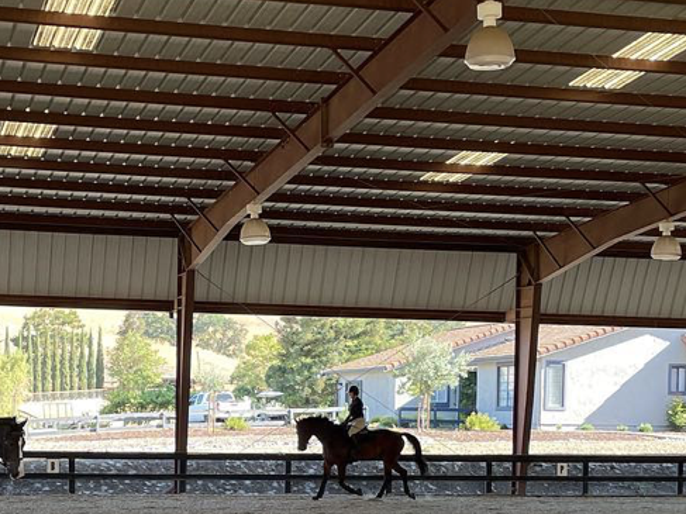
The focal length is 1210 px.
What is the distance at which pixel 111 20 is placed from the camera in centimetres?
1104

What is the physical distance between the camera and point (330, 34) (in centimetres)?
1186

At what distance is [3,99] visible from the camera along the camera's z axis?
13.3m

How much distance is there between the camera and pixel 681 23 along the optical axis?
461 inches

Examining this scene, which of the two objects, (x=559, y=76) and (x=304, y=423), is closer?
(x=559, y=76)

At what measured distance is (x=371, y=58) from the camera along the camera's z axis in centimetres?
1237

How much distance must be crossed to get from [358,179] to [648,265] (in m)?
6.76

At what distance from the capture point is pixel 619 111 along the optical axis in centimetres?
1469

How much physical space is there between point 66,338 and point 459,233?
2793 cm

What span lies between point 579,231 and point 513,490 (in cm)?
416

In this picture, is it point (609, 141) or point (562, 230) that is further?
point (562, 230)

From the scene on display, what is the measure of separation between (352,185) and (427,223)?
2.55 m

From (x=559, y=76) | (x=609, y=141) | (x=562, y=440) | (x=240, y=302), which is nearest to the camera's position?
(x=559, y=76)

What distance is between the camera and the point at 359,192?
1723cm

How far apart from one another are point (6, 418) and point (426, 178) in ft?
29.2

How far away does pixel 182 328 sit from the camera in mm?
18266

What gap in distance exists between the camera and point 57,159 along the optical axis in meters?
15.1

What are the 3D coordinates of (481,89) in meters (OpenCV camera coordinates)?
(1.43, -1.75, 13.23)

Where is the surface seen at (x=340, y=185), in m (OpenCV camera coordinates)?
(-0.06, -0.98, 16.84)

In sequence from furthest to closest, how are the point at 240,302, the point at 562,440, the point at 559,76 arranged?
the point at 562,440, the point at 240,302, the point at 559,76

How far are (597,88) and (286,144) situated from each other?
3510 mm

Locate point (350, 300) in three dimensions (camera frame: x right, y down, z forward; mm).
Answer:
(101, 709, 19639)

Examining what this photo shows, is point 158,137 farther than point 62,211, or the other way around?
point 62,211
